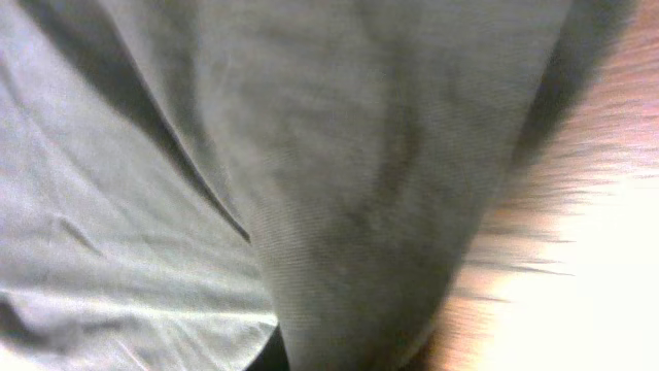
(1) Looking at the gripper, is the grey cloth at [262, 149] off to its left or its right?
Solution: From what I can see, left.
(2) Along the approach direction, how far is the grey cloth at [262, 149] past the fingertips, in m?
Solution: Still 0.015 m.
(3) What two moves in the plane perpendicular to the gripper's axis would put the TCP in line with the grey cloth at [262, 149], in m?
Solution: The gripper should go 0.018 m to the left and 0.042 m up.
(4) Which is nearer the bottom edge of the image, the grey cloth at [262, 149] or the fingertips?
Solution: The fingertips are closer to the bottom edge than the grey cloth at [262, 149].
